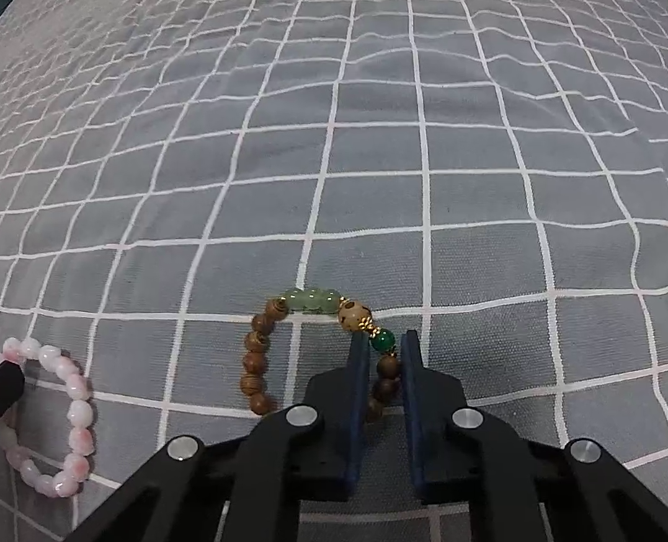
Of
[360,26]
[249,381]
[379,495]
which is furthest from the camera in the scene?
[360,26]

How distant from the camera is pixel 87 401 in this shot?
0.136 m

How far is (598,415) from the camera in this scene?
10.7 centimetres

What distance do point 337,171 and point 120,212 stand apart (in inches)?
4.78

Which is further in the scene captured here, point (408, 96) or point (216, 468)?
point (408, 96)

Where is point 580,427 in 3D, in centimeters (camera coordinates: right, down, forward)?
(8.5, 5.8, 10.7)

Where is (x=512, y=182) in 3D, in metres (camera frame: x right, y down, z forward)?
(0.084, -0.042, 0.163)

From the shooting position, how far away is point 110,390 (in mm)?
138

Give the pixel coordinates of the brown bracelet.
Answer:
[257, 373]

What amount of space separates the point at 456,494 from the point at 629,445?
9.3 cm

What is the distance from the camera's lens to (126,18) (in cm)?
34.1

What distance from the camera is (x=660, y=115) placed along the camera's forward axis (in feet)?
0.584

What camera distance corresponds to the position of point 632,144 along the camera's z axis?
0.549 ft

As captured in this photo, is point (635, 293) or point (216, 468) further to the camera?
point (635, 293)

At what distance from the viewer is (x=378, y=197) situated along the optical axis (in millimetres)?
168

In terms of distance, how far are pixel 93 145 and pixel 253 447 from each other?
25.0 cm

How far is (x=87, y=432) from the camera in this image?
12.8 centimetres

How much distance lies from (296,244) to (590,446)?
13.1cm
